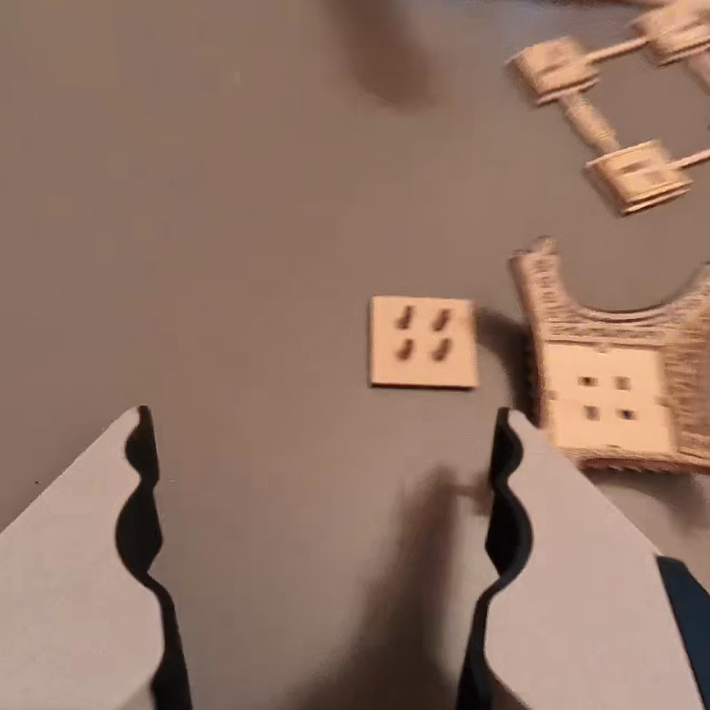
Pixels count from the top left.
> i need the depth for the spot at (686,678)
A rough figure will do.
roughly 7 centimetres
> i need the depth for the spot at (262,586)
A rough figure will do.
roughly 15 centimetres
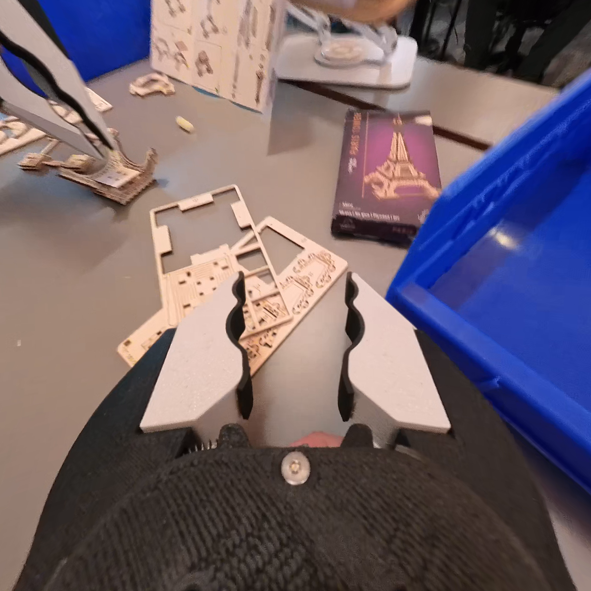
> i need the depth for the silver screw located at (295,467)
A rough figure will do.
roughly 5 centimetres
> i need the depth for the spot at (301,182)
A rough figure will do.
roughly 26 centimetres
